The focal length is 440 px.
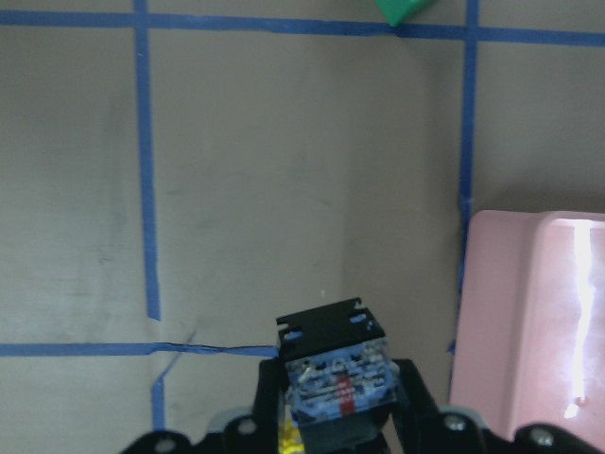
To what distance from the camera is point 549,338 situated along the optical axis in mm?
355

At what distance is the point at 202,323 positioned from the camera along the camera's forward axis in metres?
0.337

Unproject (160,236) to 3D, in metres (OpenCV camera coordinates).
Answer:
(-0.107, 0.006, 0.326)

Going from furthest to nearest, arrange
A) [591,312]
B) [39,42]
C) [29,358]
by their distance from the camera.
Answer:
[591,312] → [29,358] → [39,42]

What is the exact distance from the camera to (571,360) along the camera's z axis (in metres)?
0.358

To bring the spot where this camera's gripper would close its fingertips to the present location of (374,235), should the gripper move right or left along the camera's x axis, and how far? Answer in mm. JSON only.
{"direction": "right", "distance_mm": 42}

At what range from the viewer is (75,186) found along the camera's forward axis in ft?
1.041

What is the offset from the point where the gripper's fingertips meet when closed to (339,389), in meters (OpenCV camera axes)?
(-0.001, -0.008, -0.025)

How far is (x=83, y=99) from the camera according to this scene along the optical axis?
310mm

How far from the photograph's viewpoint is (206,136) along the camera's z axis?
1.045 feet

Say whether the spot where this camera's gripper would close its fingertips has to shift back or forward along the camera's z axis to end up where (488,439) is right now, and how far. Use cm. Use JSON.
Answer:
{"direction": "back", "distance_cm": 4.9}

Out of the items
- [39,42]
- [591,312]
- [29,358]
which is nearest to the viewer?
[39,42]

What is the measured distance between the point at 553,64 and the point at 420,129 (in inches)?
4.37

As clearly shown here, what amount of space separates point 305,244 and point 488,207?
0.472 ft

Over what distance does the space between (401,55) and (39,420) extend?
39.1 centimetres

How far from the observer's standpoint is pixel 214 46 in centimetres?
31.0

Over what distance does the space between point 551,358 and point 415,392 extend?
0.944 ft

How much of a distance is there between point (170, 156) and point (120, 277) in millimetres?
98

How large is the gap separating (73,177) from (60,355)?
5.35 inches

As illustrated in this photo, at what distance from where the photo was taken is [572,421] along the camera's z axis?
14.34 inches

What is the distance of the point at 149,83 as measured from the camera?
311 mm

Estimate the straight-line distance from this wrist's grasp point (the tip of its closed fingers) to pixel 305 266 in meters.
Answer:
0.179

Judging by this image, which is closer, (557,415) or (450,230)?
(450,230)

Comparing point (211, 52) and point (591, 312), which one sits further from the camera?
point (591, 312)

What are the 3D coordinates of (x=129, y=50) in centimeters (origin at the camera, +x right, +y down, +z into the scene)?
(-12.2, -12.5, 30.7)

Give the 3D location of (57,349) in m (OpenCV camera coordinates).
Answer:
(-0.187, 0.092, 0.333)
